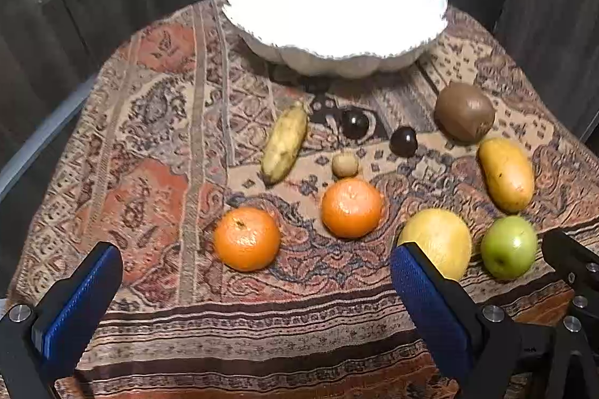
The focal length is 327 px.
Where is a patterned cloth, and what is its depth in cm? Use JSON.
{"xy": [207, 349], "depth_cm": 20.0}
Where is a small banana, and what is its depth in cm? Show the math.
Pixel: (286, 143)
Opposite edges: (268, 136), (301, 150)
Size in pixels = √((301 − 268)² + (150 − 136)²) = 36 px
True size ≈ 3.1 cm
Depth = focal length × true size / size in pixels = 327 × 3.1 / 36 = 28.2 cm
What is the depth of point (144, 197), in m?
0.292
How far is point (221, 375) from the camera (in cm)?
18.6
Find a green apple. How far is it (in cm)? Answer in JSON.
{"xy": [509, 246], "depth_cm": 17.3}
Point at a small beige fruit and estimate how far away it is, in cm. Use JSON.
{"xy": [346, 164], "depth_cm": 26.9}
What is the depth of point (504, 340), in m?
0.051
